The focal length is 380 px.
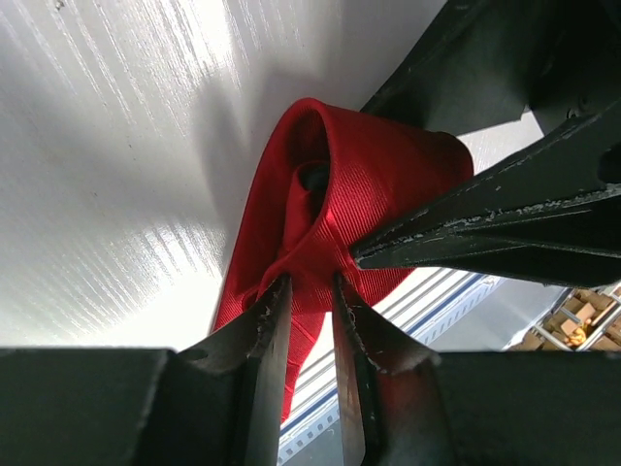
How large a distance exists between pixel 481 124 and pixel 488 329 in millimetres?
473

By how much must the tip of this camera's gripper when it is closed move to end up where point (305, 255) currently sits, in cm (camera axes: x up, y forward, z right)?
(0.9, -1.5, -0.1)

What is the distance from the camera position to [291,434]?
304 millimetres

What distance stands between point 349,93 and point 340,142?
0.037 m

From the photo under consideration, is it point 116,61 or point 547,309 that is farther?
point 547,309

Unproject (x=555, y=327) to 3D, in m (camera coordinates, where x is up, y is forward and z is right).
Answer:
(-0.905, 3.520, 2.296)

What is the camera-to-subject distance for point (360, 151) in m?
0.117

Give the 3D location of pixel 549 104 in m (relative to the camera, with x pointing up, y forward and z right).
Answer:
(0.048, 0.140, 0.089)

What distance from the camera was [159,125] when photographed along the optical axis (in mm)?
107

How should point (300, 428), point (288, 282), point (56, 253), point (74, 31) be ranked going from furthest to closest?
point (300, 428), point (288, 282), point (56, 253), point (74, 31)

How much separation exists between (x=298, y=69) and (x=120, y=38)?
5.3 centimetres

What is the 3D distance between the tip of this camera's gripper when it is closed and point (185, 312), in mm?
53

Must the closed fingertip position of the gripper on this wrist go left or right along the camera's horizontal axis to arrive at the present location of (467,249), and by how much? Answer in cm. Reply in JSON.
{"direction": "right", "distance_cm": 5.0}

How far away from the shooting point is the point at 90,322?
0.431ft

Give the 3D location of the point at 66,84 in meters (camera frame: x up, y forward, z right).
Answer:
(0.034, 0.089, -0.058)

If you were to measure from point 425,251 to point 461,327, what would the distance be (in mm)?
362

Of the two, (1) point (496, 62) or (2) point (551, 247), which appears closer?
(2) point (551, 247)

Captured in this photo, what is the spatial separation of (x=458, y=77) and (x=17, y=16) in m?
0.121

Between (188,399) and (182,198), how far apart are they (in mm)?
91

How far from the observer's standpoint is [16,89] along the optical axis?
84 millimetres

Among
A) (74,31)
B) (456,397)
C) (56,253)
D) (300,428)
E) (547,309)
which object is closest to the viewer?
(456,397)

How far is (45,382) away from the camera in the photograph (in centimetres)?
3.2

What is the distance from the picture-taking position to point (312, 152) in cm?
14.0

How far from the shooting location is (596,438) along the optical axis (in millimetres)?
28

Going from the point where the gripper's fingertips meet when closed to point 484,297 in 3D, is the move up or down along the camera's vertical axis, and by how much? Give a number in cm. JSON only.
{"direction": "down", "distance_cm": 5.6}

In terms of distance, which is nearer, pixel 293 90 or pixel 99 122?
pixel 99 122

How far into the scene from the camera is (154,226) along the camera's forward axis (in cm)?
12.5
